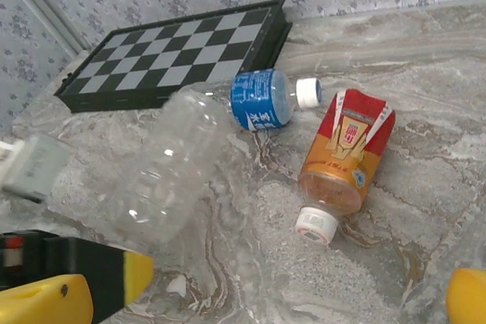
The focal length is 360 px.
[request] If the image centre were the origin and the x-axis pointed right, would the orange bottle at (343, 157)'s x value be negative or positive?
[reply] positive
[request] With x increasing rightward in the image, would sorting the list [the orange bottle at (343, 157), the blue-labelled bottle at (259, 100)] by descending x leave it unchanged?
[reply] yes
[request] Suppose the photo is turned upside down. Does the blue-labelled bottle at (259, 100) end up nearer the bottom than the orange bottle at (343, 157)?
[reply] yes
